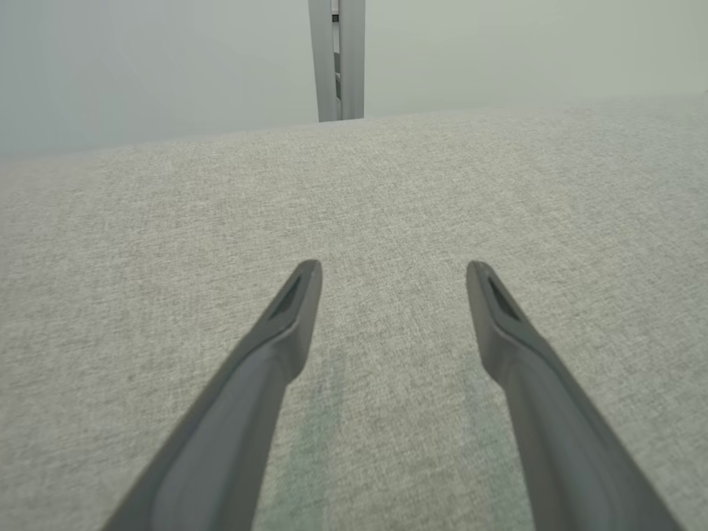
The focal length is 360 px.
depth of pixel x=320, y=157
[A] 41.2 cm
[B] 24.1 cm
B

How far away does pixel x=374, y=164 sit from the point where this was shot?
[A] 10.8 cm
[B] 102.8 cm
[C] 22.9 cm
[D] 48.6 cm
C

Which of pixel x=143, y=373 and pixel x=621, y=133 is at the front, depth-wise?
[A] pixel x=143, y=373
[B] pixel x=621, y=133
A

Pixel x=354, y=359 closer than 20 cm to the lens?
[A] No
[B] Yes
B

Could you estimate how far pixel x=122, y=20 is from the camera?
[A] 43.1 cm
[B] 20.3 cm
A

